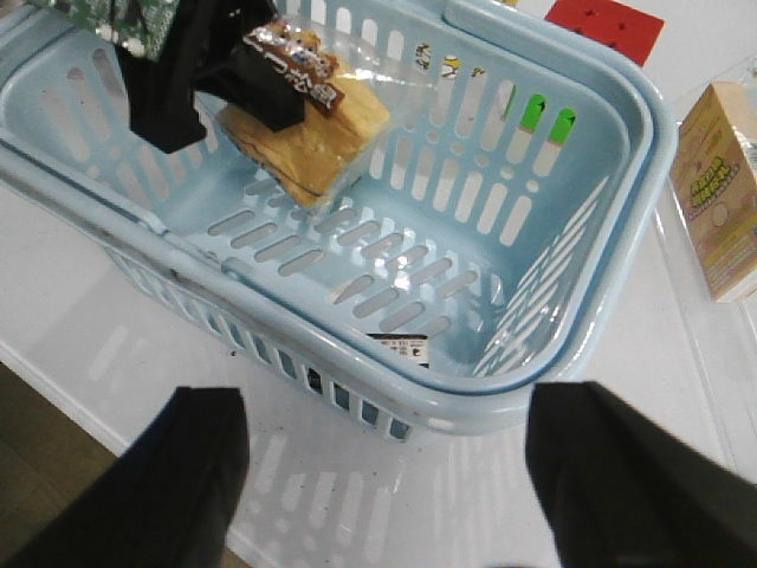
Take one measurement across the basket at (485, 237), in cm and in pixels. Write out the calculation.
Real span ≈ 25.0 cm
Edges: (66, 220), (646, 220)
Span in pixels = 646 - 66 = 580 px
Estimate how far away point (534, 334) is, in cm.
25.3
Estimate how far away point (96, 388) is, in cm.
38.9
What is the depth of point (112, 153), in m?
0.371
